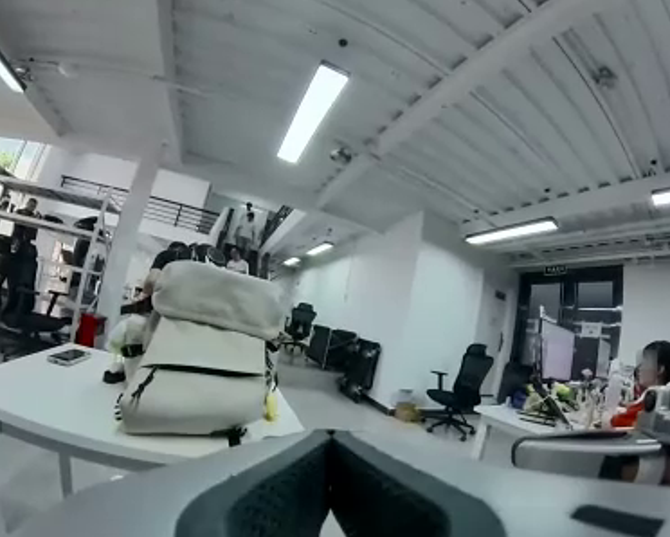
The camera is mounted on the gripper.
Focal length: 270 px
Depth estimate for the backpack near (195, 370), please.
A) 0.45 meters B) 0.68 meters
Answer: A)
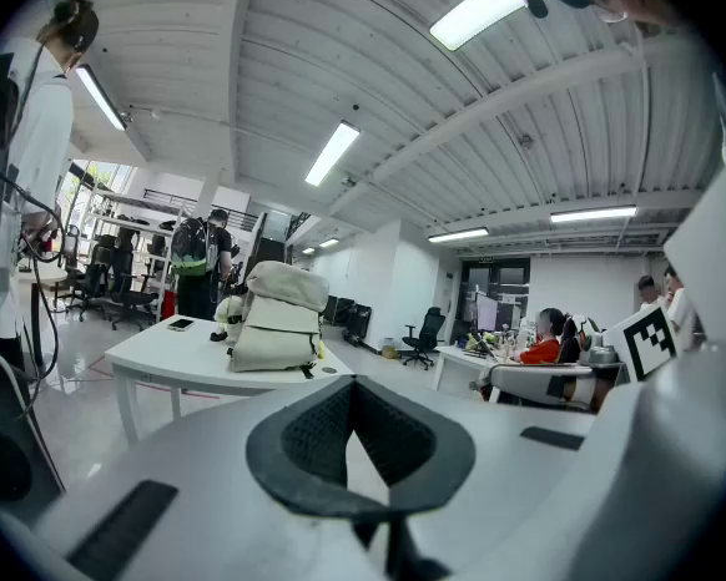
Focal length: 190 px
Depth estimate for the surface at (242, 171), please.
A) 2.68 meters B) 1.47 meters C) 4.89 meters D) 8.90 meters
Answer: A)
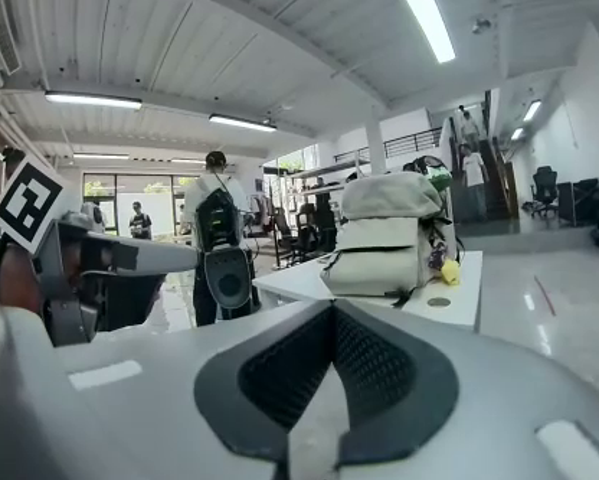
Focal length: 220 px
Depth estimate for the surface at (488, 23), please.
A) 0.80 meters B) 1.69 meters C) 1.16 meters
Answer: A)
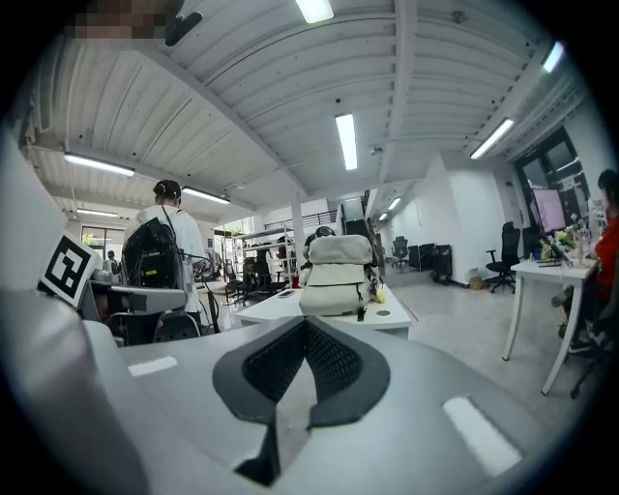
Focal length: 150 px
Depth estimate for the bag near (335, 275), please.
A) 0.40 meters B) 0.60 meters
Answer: B)
